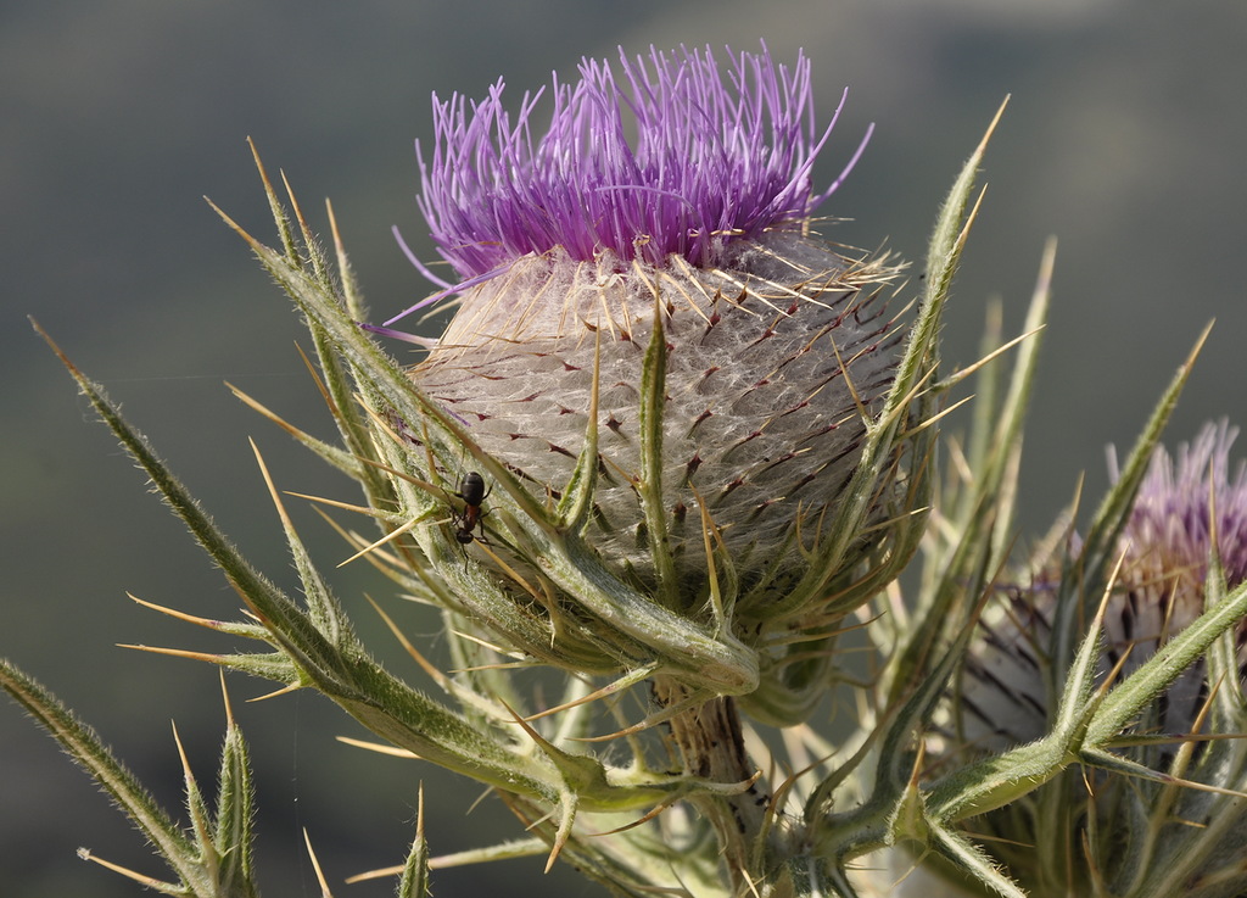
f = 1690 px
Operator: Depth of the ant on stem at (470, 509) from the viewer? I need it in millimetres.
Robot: about 144 millimeters
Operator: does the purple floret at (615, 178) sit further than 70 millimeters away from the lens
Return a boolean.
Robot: true
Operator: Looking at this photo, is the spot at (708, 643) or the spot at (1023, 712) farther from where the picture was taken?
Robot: the spot at (1023, 712)
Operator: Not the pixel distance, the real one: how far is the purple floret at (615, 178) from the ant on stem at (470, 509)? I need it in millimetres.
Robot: about 36 millimeters
